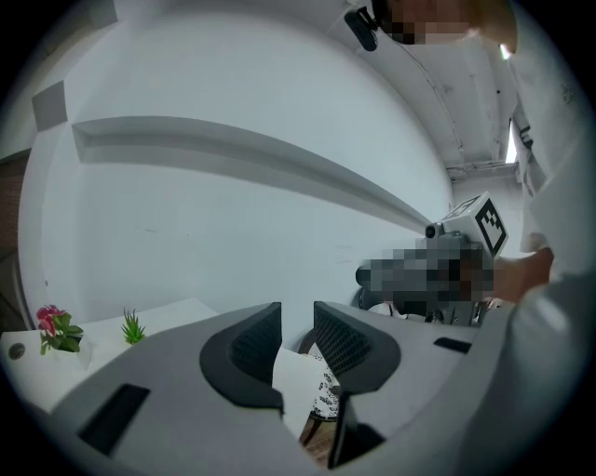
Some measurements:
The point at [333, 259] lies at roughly 852 millimetres from the camera.
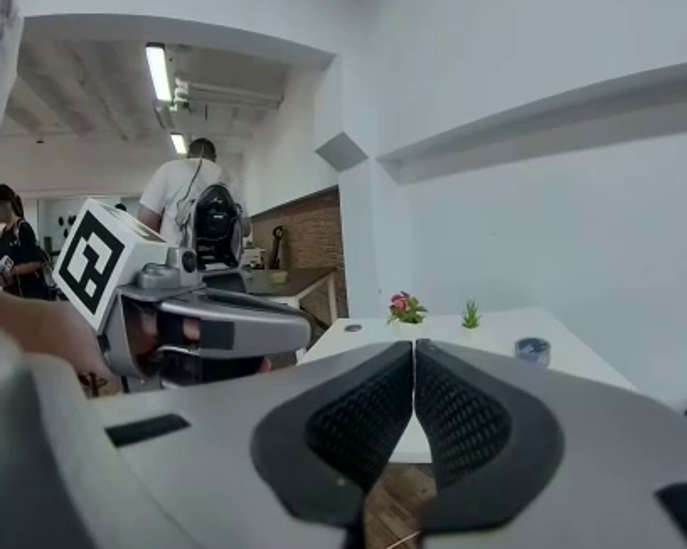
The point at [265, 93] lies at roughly 3135 millimetres from the camera.
